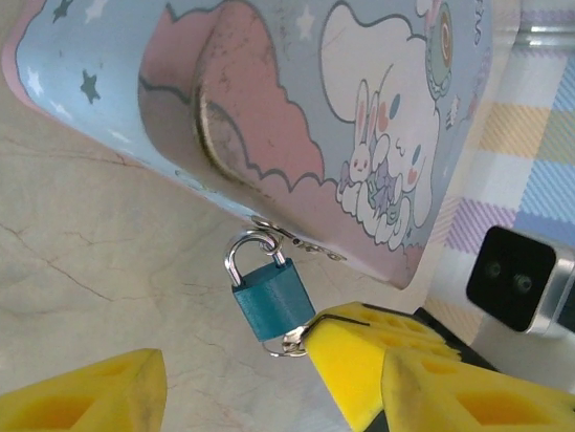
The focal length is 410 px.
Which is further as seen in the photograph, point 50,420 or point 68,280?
point 68,280

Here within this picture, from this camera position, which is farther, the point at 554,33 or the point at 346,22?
the point at 554,33

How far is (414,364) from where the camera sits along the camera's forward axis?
80mm

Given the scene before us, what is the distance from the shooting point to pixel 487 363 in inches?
7.10

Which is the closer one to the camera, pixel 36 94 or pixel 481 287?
pixel 36 94

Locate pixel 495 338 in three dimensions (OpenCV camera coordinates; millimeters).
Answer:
(102, 60, 205)

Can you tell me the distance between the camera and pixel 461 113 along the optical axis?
0.187 meters

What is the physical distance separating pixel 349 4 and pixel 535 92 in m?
0.737

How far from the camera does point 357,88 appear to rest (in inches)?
4.14

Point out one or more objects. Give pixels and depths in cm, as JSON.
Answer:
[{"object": "small teal padlock", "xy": [272, 301], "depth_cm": 14.9}, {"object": "key", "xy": [300, 338], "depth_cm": 16.2}, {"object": "light-blue cartoon tin", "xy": [307, 86], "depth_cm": 8.9}]

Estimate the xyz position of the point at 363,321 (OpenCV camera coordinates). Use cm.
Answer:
(3.1, 4.3, 17.1)

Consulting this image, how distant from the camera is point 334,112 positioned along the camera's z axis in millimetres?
100

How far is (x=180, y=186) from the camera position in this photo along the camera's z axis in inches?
6.36

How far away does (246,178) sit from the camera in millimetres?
82

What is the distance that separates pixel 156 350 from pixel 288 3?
2.95 inches

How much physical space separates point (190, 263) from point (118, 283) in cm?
3.5

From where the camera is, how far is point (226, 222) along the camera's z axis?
7.55 inches

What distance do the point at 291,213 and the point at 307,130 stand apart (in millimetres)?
20
